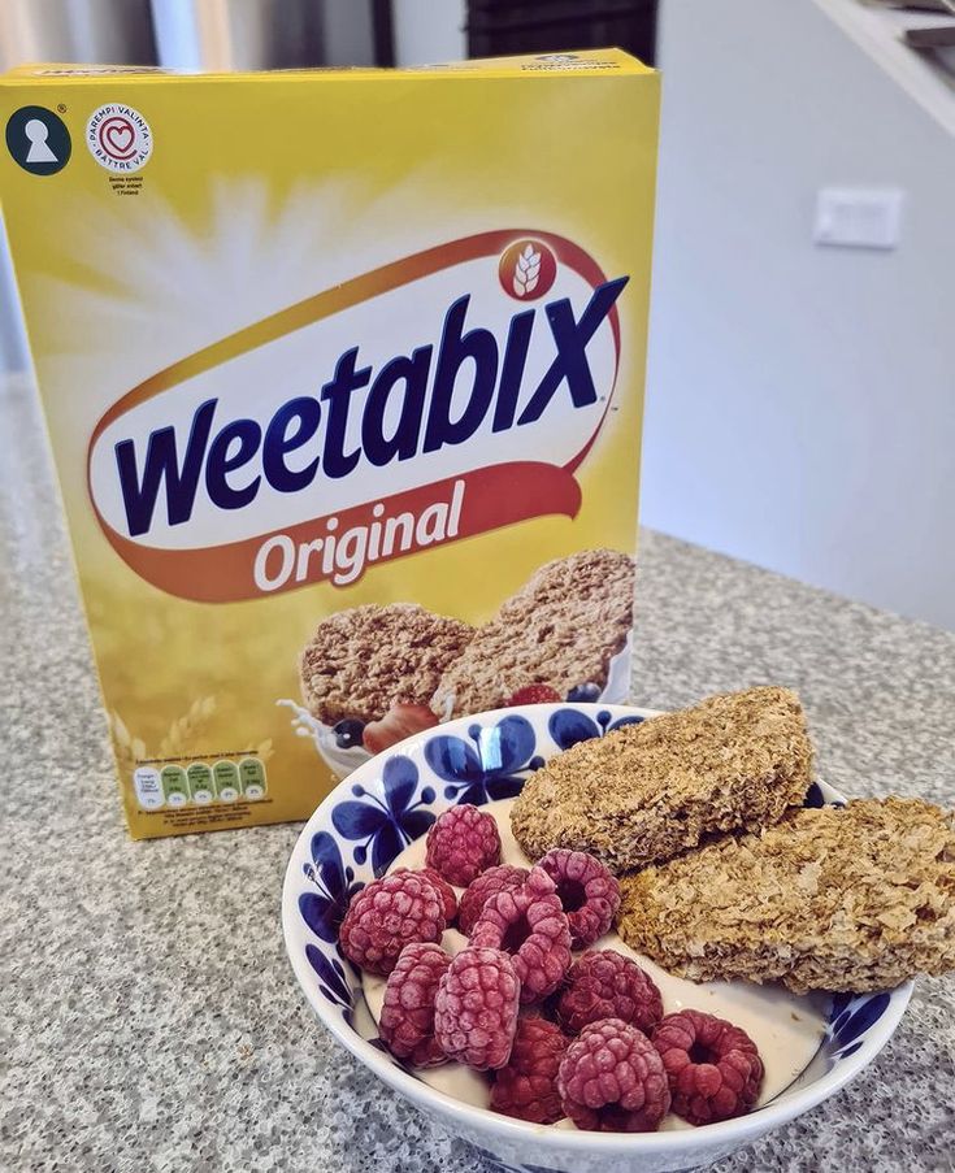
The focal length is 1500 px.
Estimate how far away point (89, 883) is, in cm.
44.9
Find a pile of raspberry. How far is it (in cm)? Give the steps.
Location: (538, 987)
Opposite edges: (374, 882), (733, 1116)
Size in the image = sqrt((733 - 374)^2 + (1116 - 882)^2) = 429 px
Actual size ≈ 10.1 cm
Distance from the camera = focal length * actual size / size in the image = 1500 * 10.1 / 429 = 35.3 cm
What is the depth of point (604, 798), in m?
0.397
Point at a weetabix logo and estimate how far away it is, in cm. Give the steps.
Location: (364, 422)
Opposite edges: (103, 528), (617, 317)
Size in the image = sqrt((617 - 103)^2 + (528 - 317)^2) = 556 px
Actual size ≈ 16.0 cm
Distance from the camera = focal length * actual size / size in the image = 1500 * 16.0 / 556 = 43.2 cm
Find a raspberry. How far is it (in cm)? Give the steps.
Location: (529, 933)
Opposite edges: (515, 889), (546, 996)
Size in the image = sqrt((546 - 515)^2 + (996 - 889)^2) = 111 px
Actual size ≈ 2.7 cm
Distance from the camera = focal length * actual size / size in the image = 1500 * 2.7 / 111 = 36.5 cm
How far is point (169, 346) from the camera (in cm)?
41.0
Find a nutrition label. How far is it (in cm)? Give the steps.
Location: (199, 783)
Opposite edges: (135, 787), (264, 778)
Size in the image = sqrt((264 - 135)^2 + (787 - 778)^2) = 129 px
Actual size ≈ 4.0 cm
Distance from the camera = focal length * actual size / size in the image = 1500 * 4.0 / 129 = 46.5 cm
